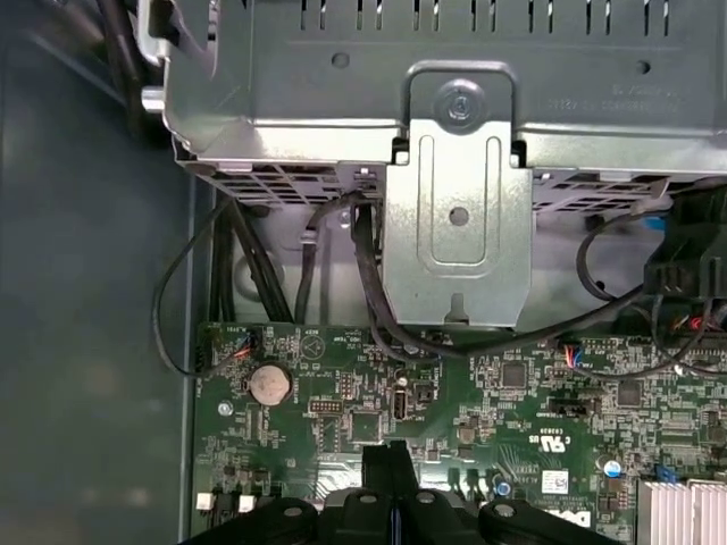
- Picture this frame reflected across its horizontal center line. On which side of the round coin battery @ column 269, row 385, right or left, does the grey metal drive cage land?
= right
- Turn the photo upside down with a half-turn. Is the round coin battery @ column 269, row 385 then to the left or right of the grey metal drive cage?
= right
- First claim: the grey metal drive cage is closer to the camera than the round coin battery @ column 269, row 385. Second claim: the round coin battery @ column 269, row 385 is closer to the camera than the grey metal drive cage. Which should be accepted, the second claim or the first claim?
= the first claim
